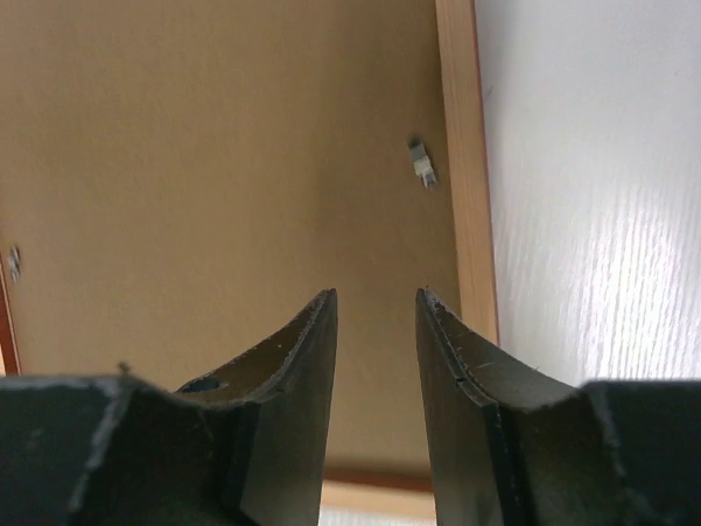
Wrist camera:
Question: Along the line the hand is pointing, how far ahead of the fingertips does the backing board at (210, 141) lie?
Answer: 123 mm

Question: Should the jaws be shifted right to match up with the backing board at (210, 141)?
Answer: No

